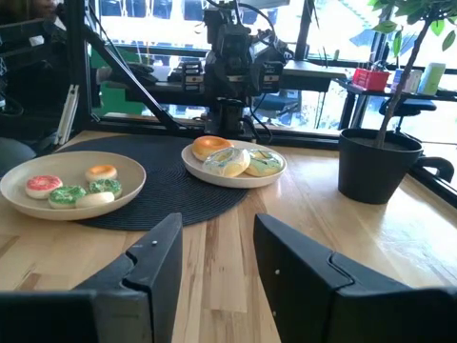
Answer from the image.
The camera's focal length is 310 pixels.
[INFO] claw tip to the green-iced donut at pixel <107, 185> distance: 14 inches
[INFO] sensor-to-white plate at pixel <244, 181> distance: 20 inches
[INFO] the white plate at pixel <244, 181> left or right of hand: right
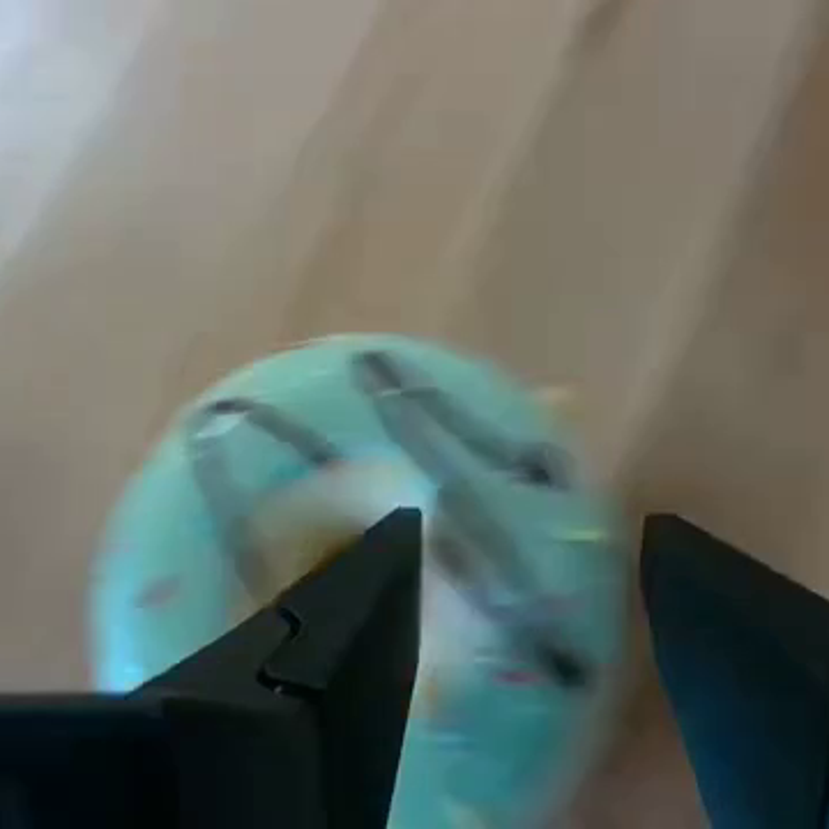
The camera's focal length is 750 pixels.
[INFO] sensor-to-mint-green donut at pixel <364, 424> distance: 5 inches
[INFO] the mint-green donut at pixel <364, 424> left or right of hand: left
